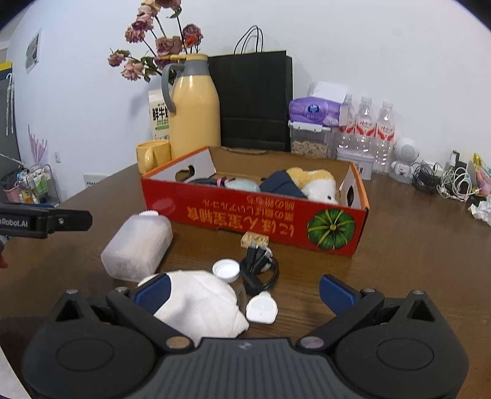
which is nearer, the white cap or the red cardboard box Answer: white cap
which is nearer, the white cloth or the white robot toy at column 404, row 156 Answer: white cloth
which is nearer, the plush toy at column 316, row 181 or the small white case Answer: small white case
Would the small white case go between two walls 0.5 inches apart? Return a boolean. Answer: False
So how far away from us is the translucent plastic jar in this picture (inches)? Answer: 9.2
